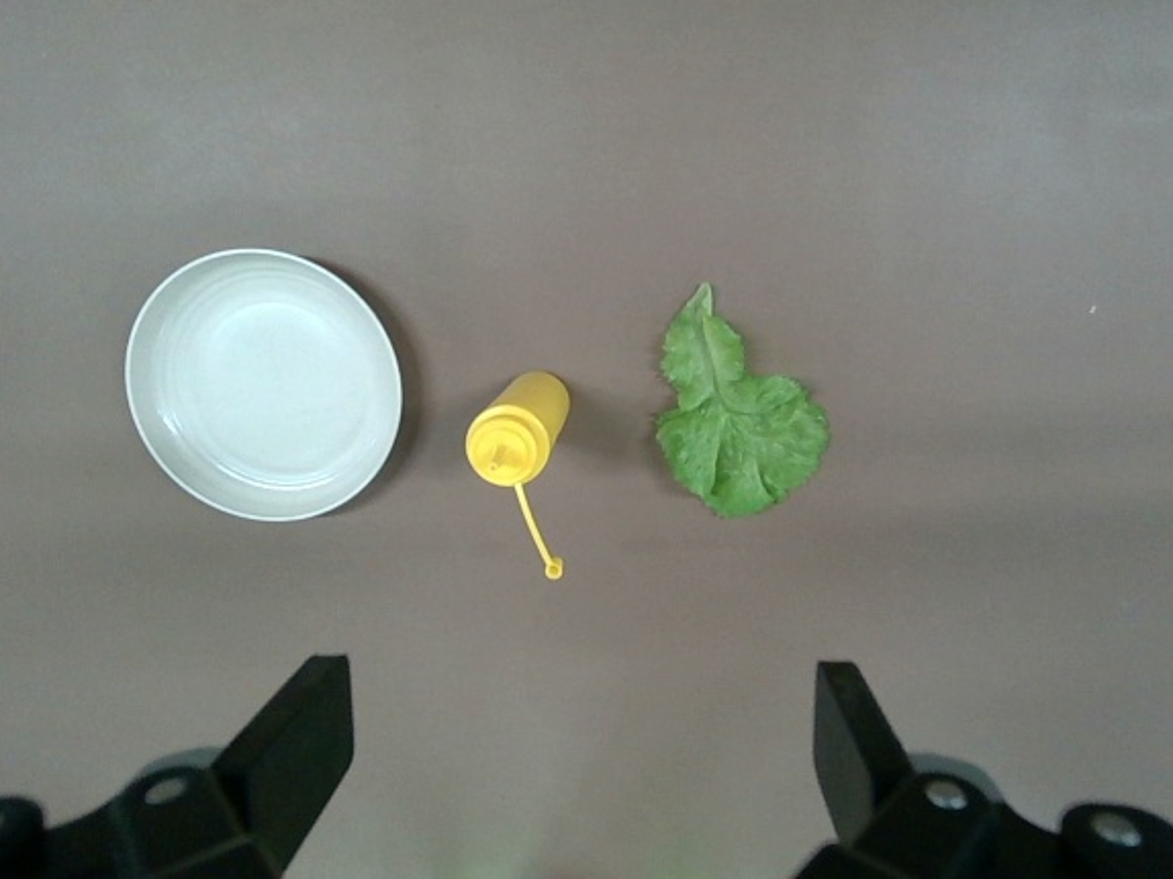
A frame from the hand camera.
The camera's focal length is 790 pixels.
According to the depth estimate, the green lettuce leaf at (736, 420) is fifty-seven centimetres from the camera.
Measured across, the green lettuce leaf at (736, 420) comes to nine centimetres.
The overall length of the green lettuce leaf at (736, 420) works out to fourteen centimetres.
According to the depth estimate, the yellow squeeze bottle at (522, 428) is forty-four centimetres from the camera.
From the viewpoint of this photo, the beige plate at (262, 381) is fifty-eight centimetres away.
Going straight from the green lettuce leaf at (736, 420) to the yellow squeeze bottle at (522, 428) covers nineteen centimetres.
